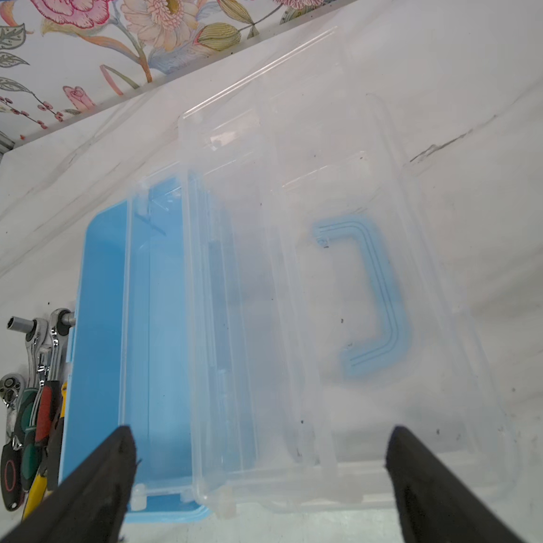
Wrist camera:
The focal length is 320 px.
depth to the blue handle ... 0.251 m.
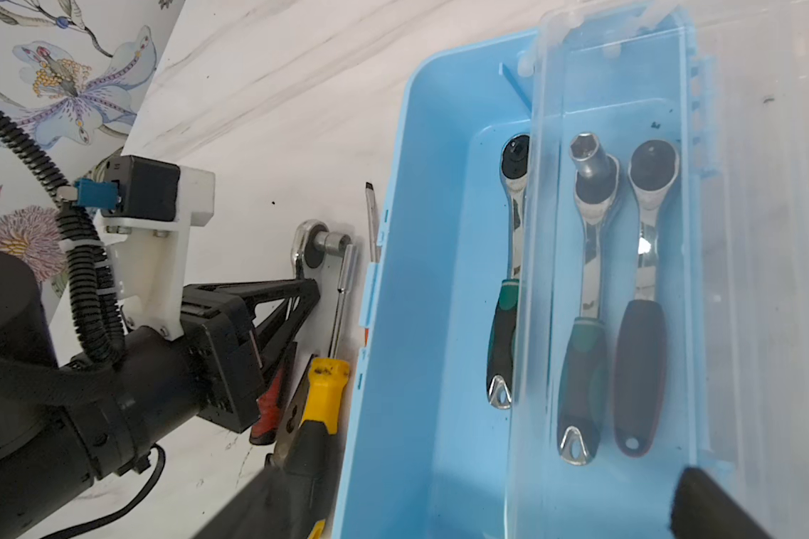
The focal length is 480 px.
depth to the yellow-handled screwdriver ... 0.294 m.
